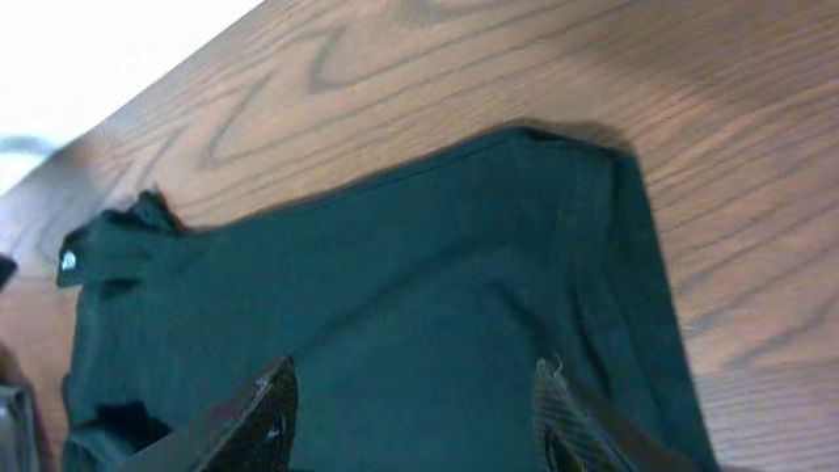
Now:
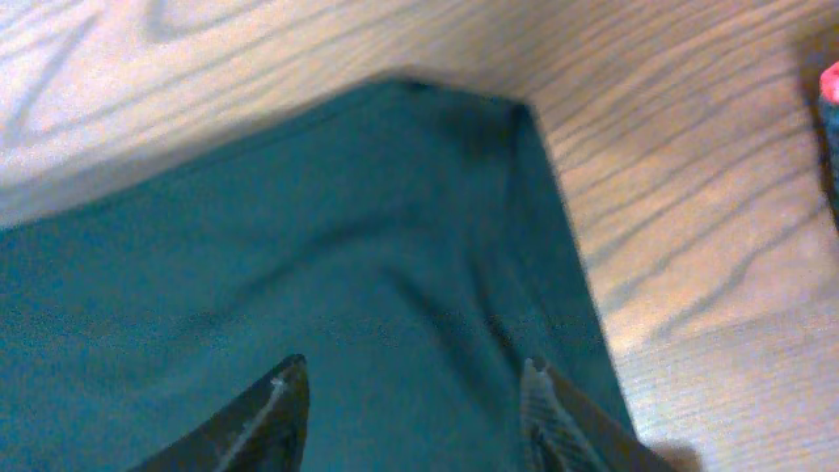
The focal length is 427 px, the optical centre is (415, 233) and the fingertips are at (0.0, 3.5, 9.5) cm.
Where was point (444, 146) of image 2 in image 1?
[548, 185]
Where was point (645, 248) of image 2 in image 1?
[725, 284]
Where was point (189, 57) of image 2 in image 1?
[339, 105]
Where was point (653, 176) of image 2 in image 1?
[737, 220]
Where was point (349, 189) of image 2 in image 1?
[468, 216]
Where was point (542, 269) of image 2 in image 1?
[630, 295]
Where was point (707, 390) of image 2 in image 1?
[782, 421]
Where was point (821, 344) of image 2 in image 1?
out of view
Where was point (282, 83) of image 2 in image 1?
[412, 128]
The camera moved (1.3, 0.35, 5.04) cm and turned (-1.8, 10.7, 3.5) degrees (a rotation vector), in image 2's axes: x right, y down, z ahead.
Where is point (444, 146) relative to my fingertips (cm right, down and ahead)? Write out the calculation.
Match in image 1: (548, 185)
Lens distortion: small
Corrected for the turn = (548, 185) rotated by (1.8, -10.7, -3.5) degrees = (461, 168)
Parallax in y = 168 − 146 = 22 px
Pixels from centre = 168 − 233 = -65 px
Depth = (focal length × move down − pixels from centre × move ahead) ÷ parallax = (427 × 0.35 − (-65) × 5.04) ÷ 22 = (149.45 − (-327.6)) ÷ 22 = 477.05 ÷ 22 = 21.7 cm
Right of the camera = (x − centre x) × depth ÷ focal length = (444 − 415) × 21.7 ÷ 427 = 1.5 cm
Down from the camera = (y − centre y) × depth ÷ focal length = (146 − 233) × 21.7 ÷ 427 = -4.4 cm
Offset = (right, down, depth) − fingertips = (1.5, -4.4, 21.7) − (0.0, 3.5, 9.5) = (1.5, -7.9, 12.2) cm
Would the fingertips close on that exact spot? no
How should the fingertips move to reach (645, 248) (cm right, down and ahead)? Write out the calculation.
Match in image 1: (725, 284)
Lens distortion: small, but the point shifts too little to triangulate reliably
Depth ≈ 19.1 cm
Right of the camera = (x − centre x) × depth ÷ focal length = (645 − 415) × 19.1 ÷ 427 = 10.3 cm
Down from the camera = (y − centre y) × depth ÷ focal length = (248 − 233) × 19.1 ÷ 427 = 0.7 cm
Offset = (right, down, depth) − fingertips = (10.3, 0.7, 19.1) − (0.0, 3.5, 9.5) = (10.3, -2.8, 9.6) cm
Would the fingertips close on that exact spot? no
